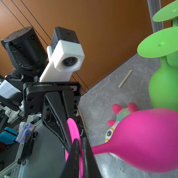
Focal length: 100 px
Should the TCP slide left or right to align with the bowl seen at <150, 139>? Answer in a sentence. To bring the tool in line with the bowl seen at <150, 139>, nudge it right.
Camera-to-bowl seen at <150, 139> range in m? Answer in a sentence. Along the camera's viewing axis, the bowl seen at <150, 139> is 0.118 meters out.
